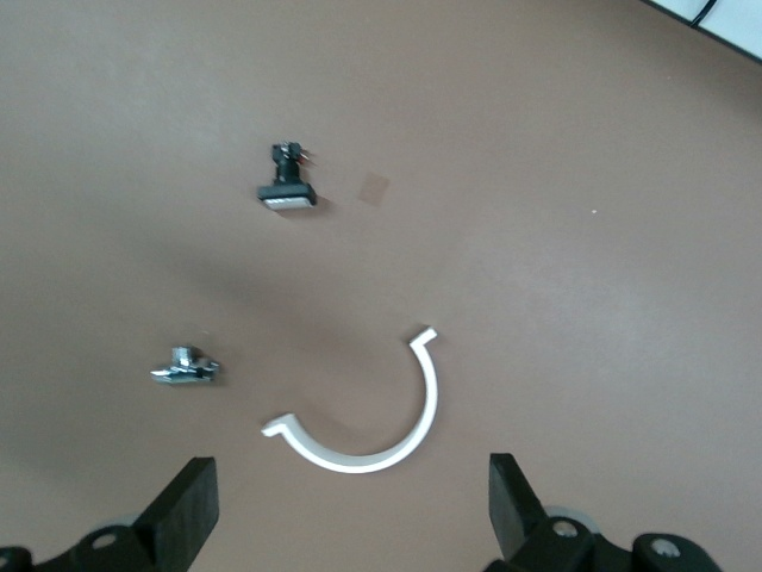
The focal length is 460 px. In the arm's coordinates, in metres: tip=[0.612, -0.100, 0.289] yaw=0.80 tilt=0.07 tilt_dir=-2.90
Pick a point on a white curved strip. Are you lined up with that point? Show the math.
White curved strip: at (287, 426)
Going straight down, the gripper lands at: (393, 339)
Offset right in the picture ≈ -0.106 m
Offset up in the picture ≈ -0.083 m
Picture right, in the arm's axes = (cos(yaw), sin(yaw)) = (cos(0.80), sin(0.80)) = (0.697, 0.717)
Picture up, in the arm's axes = (-sin(yaw), cos(yaw)) = (-0.717, 0.697)
Move = offset right × picture right + offset up × picture up = -0.106 × (0.697, 0.717) + (-0.083) × (-0.717, 0.697) = (-0.014, -0.134) m
New position = tip + move = (0.612, -0.100) + (-0.014, -0.134) = (0.598, -0.234) m
Length of the move = √((-0.014)² + (-0.134)²) = 0.135 m
Lined up (within 0.02 m)? 0.135 ≥ 0.02, so no
